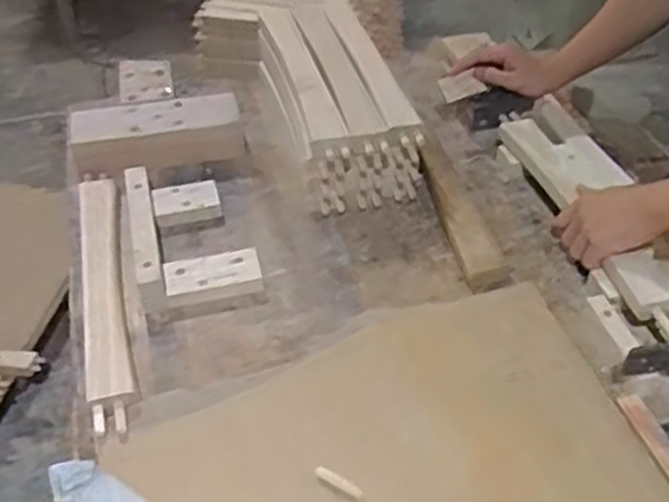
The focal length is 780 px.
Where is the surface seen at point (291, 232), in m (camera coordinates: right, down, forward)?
(-0.054, -0.023, 0.986)

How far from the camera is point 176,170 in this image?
1.083 m

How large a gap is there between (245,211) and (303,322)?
206 millimetres

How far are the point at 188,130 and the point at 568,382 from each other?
599 mm

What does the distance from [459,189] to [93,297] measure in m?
0.477

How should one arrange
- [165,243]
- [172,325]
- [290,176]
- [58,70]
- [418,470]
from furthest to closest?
[58,70] → [290,176] → [165,243] → [172,325] → [418,470]

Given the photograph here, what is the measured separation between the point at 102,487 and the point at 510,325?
0.457 meters

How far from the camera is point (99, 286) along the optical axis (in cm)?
88.3

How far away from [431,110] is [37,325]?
1115 millimetres

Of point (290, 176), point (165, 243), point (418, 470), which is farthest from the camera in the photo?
point (290, 176)

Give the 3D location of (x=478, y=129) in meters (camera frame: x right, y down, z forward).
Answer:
(0.207, -0.175, 1.113)

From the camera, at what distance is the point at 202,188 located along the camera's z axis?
1.028 metres

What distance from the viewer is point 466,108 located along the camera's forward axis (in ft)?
3.712

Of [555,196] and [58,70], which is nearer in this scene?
[555,196]

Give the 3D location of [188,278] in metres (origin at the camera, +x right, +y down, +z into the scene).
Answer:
(-0.169, 0.032, 0.910)

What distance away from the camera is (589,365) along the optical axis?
2.723ft

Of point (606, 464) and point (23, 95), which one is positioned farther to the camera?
point (23, 95)

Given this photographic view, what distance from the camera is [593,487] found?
2.340ft

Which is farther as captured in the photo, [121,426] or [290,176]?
[290,176]

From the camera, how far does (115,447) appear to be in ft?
2.451

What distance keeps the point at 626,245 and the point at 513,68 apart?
0.341 metres

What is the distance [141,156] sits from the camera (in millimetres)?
1063

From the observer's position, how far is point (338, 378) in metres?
0.817
